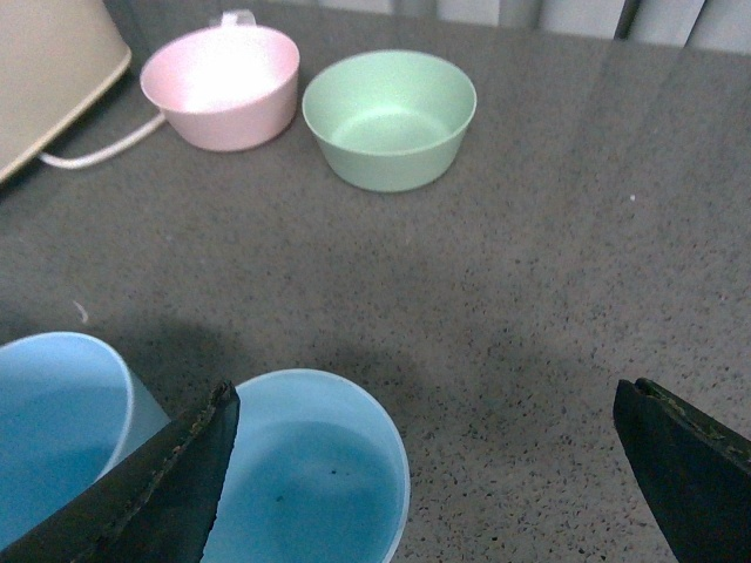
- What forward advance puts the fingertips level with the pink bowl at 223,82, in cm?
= 34.4
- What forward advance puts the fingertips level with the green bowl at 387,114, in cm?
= 31.1
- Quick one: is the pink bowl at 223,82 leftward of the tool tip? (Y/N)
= Y
